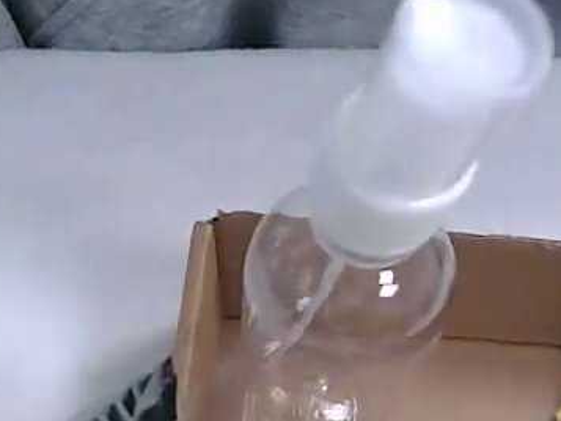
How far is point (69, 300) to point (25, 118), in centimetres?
Straight line: 9.0 cm.

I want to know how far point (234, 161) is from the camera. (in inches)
Estimated at 10.9 in.

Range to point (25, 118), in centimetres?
About 28.4 cm.

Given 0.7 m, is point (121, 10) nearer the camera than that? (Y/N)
Y

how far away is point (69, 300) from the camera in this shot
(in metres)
Point (69, 300) sits about 0.234 m away.

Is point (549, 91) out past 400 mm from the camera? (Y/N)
N

